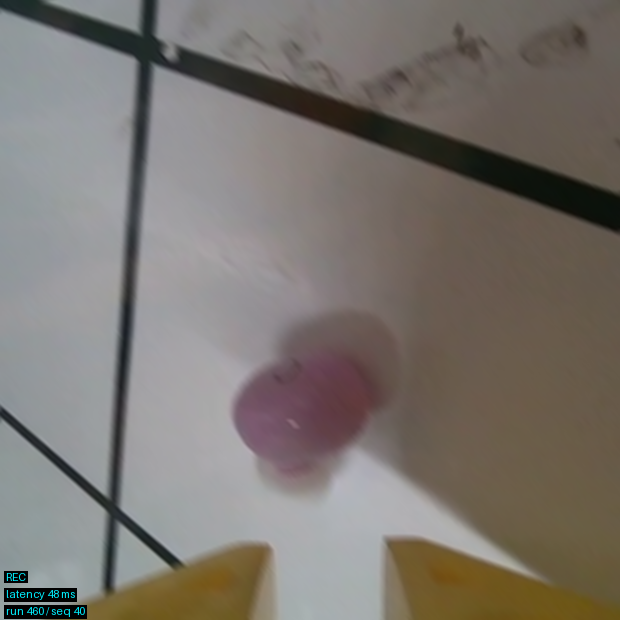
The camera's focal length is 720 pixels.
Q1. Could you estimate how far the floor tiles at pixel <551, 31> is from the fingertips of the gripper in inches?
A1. 2.8 in

